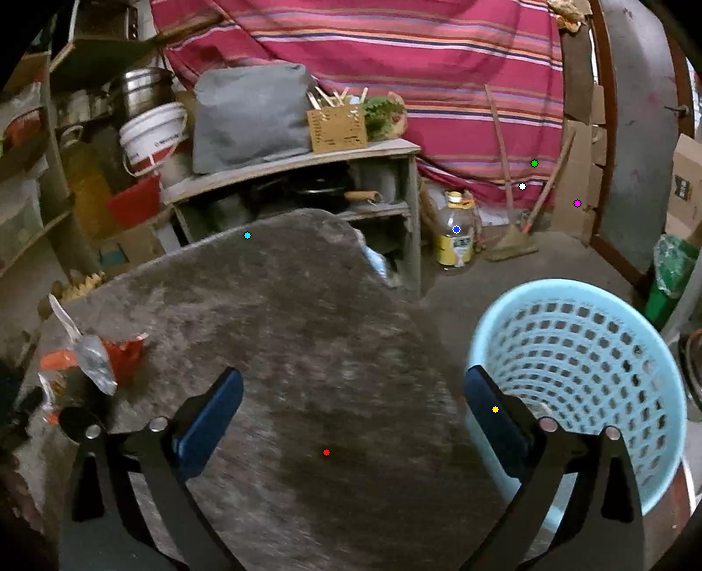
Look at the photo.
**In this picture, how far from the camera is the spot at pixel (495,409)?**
7.7cm

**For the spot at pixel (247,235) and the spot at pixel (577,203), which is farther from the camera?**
the spot at pixel (577,203)

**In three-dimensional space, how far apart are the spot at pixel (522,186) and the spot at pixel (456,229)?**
55.7cm

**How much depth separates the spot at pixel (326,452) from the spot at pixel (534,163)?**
89.5cm

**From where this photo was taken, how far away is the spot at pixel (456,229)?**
98.4cm

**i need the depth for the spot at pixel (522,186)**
111.0cm

